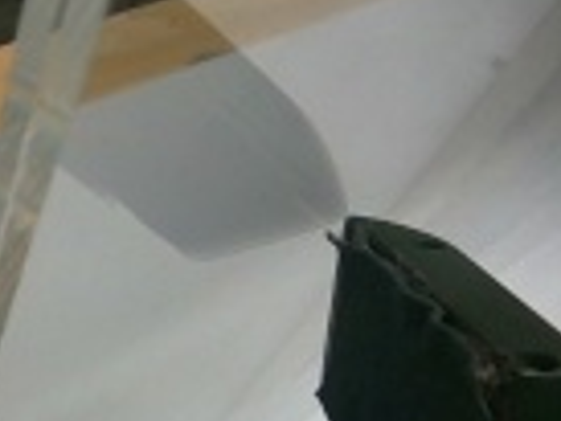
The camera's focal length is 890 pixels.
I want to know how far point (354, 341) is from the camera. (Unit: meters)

approximately 0.103 m

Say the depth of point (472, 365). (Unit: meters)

approximately 0.083 m

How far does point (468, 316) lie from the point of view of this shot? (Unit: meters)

approximately 0.087 m

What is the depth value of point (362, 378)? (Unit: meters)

approximately 0.101 m

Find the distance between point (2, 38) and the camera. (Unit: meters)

approximately 1.743 m

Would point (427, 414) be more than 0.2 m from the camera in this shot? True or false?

false

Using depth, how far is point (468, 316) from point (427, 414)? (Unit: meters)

approximately 0.010 m

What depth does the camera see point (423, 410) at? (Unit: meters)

approximately 0.090 m

